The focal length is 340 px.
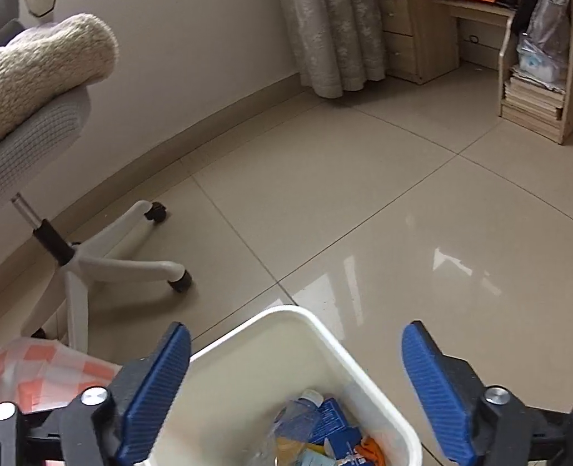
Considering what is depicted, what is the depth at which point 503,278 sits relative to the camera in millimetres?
565

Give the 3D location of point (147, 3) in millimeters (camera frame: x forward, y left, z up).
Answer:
(886, 468, 763)

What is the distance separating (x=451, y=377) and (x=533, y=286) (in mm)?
626

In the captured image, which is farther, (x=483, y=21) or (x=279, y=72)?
(x=279, y=72)

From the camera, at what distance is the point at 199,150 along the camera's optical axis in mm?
1238

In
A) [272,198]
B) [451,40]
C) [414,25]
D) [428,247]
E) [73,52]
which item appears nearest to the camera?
[73,52]

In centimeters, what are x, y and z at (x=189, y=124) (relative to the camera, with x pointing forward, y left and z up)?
(120.7, 36.6, 40.7)

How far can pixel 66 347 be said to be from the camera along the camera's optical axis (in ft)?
1.617

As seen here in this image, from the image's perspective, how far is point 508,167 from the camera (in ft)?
2.482

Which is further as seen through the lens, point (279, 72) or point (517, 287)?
point (279, 72)

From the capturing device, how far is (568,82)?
24.15 inches

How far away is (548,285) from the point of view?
0.516m

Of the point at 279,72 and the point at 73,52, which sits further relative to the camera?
the point at 279,72

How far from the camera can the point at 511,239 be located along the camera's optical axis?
0.613 m

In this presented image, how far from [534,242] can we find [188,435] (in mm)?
725

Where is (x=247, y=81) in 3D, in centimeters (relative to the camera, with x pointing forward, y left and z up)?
(123.2, 15.3, 58.6)

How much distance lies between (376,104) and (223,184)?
0.605 m

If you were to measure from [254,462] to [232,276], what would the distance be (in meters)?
0.423

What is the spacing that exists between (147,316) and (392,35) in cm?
123.5

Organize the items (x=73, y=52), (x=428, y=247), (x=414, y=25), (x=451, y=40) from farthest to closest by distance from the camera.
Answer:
(x=451, y=40) > (x=414, y=25) > (x=428, y=247) > (x=73, y=52)

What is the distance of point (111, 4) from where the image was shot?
0.824m

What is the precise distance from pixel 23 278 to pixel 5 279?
0.120 m

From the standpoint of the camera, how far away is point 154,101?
42.95 inches
